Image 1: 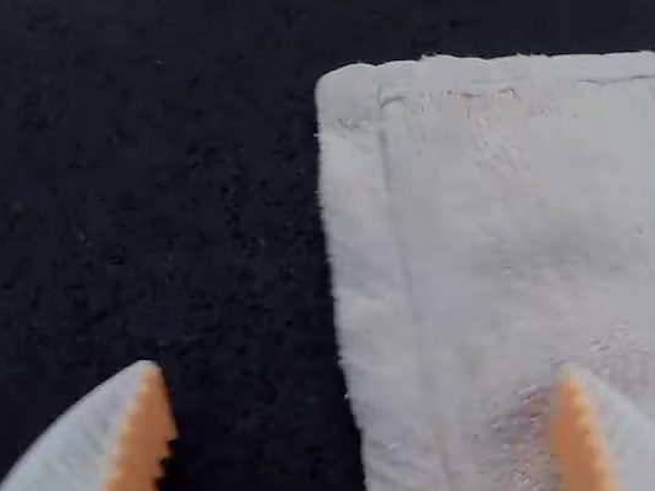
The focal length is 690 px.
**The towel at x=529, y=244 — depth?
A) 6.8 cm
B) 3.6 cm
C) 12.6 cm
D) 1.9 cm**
C

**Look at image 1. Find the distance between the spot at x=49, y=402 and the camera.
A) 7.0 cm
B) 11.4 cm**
B

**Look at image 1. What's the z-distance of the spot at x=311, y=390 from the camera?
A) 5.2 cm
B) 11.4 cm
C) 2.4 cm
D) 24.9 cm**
B

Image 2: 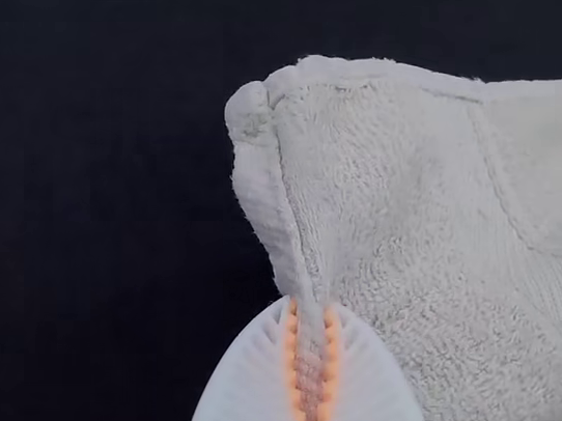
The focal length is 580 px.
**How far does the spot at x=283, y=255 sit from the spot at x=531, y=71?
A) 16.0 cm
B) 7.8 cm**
A

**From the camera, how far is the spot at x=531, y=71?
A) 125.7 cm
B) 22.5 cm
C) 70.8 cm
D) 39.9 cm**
B

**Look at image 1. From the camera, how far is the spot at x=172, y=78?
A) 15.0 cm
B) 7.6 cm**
A

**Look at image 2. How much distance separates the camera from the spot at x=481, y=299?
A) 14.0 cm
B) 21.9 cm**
A

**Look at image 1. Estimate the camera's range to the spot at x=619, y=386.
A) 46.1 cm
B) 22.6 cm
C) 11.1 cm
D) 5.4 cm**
C

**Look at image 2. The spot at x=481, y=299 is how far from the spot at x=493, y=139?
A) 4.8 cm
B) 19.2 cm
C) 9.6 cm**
A

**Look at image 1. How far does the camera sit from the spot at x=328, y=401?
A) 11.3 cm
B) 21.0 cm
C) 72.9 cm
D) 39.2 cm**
A

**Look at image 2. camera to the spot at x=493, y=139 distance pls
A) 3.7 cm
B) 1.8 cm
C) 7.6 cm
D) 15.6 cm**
D

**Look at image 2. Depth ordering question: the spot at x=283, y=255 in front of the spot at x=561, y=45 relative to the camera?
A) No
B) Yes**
B

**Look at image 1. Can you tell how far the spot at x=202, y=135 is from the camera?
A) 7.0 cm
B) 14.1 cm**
B

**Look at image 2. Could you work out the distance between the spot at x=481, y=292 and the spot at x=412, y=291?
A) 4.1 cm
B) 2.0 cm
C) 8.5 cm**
B

